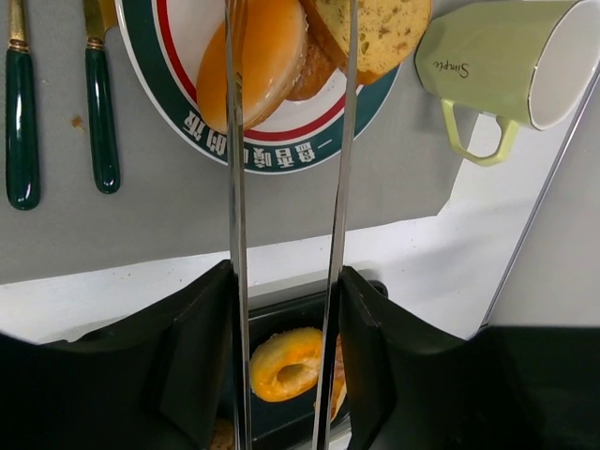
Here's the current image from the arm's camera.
The estimated depth of the bread slice seen at (x=375, y=33) from the camera is 19cm.
Going straight from the green-and-red-rimmed plate seen at (x=281, y=150) to the bread slice seen at (x=375, y=33) covers 11cm.
The camera depth at the spot at (x=307, y=413) is 49cm.
Along the camera's viewing axis, the pale green cup seen at (x=497, y=61) is 25cm out.
